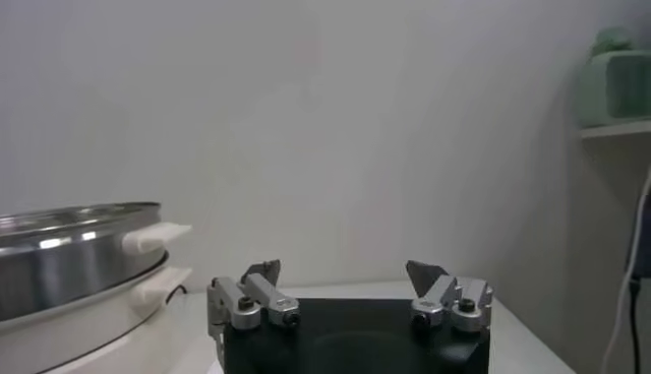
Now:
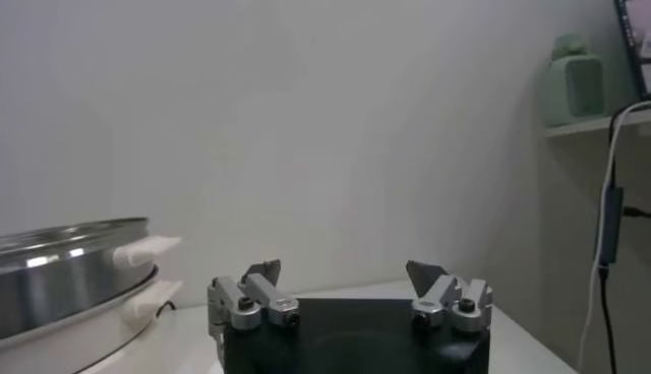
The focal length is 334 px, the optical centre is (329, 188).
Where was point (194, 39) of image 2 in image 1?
[216, 25]
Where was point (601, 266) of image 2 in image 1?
[633, 281]
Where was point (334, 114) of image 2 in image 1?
[354, 106]
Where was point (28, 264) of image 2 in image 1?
[41, 246]
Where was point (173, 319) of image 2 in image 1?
[184, 304]
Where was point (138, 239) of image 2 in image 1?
[149, 225]
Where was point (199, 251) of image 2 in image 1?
[214, 238]
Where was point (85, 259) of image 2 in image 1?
[96, 244]
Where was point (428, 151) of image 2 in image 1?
[451, 149]
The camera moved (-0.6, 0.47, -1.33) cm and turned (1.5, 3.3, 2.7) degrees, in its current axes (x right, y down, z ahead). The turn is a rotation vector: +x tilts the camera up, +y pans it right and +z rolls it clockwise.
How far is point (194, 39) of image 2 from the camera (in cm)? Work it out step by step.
Same point in image 1: (216, 25)
Lens distortion: small
Without the rotation = (216, 25) rotated by (-1.5, -3.3, -2.7) degrees = (188, 38)
Parallax in x = 188 - 194 = -6 px, too small to triangulate
Estimated depth ≈ 66.8 cm
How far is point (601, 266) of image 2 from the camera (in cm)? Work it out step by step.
Same point in image 1: (633, 281)
Lens distortion: small
Without the rotation = (633, 281) rotated by (-1.5, -3.3, -2.7) degrees = (605, 272)
Parallax in y = 272 - 266 = 6 px, too small to triangulate
Estimated depth ≈ 51.3 cm
